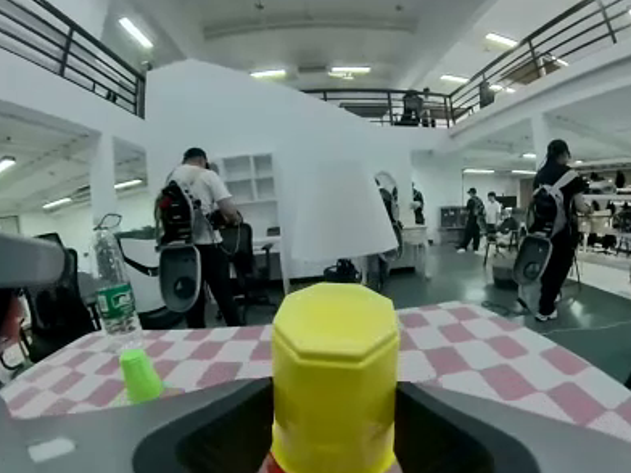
distance from camera to the white-shaded lamp ... 15 inches
the yellow cup at [334, 333] z distance from camera ... 3 inches
sensor-to-green cup at [137, 367] distance ... 12 inches
the white-shaded lamp est. width ... 6 inches
